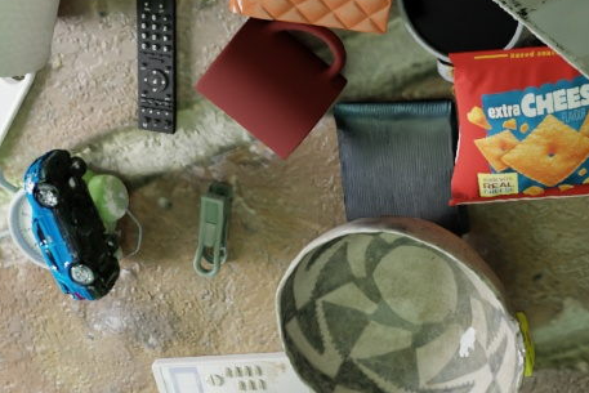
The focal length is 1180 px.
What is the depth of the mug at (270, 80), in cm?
83.2
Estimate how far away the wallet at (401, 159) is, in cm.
86.7
